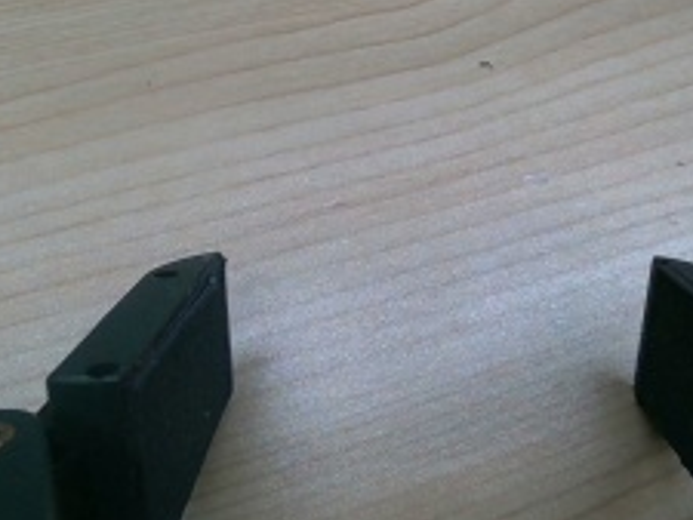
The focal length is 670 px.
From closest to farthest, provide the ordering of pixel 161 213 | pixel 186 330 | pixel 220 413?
pixel 186 330, pixel 220 413, pixel 161 213

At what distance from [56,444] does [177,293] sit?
23 mm

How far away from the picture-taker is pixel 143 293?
0.081m

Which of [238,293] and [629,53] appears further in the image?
[629,53]

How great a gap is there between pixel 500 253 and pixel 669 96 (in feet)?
0.179

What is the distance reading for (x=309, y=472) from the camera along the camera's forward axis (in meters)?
0.100

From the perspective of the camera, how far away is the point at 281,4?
15.1cm

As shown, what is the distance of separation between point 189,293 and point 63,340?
4.2 centimetres

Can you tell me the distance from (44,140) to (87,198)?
0.059ft

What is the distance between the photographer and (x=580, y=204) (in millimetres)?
123

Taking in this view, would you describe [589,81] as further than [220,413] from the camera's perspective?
Yes

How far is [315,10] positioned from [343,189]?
49 mm

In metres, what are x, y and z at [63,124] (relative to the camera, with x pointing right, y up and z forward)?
(-0.056, 0.027, 0.134)

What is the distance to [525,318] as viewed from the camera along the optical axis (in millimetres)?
112

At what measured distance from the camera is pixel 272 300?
0.115m

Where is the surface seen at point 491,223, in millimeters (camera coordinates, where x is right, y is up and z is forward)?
(27, 7, 122)

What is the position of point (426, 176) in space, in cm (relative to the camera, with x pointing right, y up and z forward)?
(1.5, 1.6, 12.7)

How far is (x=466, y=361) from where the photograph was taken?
109 millimetres

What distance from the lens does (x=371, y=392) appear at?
106 mm

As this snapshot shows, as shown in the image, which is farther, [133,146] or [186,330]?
[133,146]

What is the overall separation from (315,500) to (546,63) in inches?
3.95

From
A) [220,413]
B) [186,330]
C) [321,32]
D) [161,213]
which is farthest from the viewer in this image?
[321,32]

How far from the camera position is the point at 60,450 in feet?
0.214
